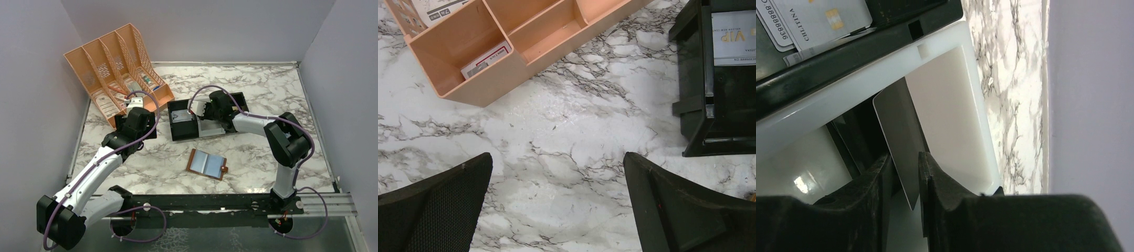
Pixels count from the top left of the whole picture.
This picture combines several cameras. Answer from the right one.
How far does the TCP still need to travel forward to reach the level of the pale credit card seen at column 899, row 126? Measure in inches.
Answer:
1.1
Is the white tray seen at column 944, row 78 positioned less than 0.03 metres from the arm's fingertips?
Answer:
no
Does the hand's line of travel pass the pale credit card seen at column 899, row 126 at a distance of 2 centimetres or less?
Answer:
yes
